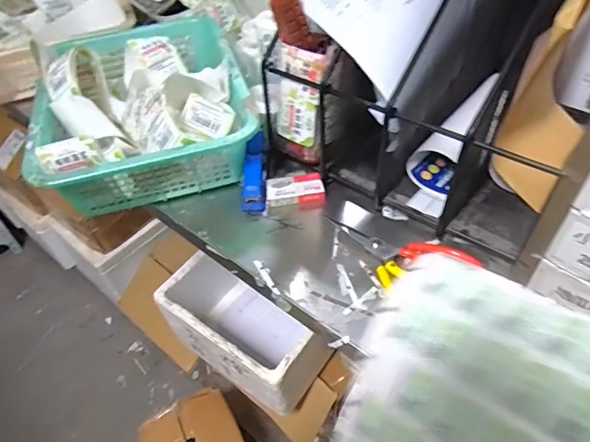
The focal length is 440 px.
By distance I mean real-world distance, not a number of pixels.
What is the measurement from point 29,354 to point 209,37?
1.49 meters

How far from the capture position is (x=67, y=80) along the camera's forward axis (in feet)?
1.92

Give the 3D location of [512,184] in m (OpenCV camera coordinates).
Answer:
(0.239, -0.039, 0.492)

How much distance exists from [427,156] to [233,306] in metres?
0.65

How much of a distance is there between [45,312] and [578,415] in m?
1.95

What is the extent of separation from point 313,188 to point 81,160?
262 millimetres

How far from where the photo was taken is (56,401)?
1440 millimetres

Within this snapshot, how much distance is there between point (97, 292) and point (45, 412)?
0.46 m

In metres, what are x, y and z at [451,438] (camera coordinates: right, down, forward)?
(0.068, 0.095, 0.189)

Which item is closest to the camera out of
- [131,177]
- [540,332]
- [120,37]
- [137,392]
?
[540,332]

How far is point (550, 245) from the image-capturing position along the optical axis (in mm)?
325

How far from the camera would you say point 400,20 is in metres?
0.46

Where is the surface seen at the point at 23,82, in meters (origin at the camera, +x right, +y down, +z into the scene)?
(-0.475, -0.240, 0.780)

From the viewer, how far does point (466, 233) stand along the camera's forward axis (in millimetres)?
478

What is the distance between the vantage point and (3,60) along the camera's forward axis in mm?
729

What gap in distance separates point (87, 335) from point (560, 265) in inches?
65.92

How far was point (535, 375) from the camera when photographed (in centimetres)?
17.7

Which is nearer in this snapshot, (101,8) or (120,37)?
(120,37)

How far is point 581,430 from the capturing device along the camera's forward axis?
16.1 centimetres

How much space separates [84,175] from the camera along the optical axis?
479 mm

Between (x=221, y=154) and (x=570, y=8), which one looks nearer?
(x=570, y=8)

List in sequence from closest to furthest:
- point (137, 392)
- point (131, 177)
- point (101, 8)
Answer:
point (131, 177), point (101, 8), point (137, 392)

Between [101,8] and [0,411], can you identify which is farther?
[0,411]
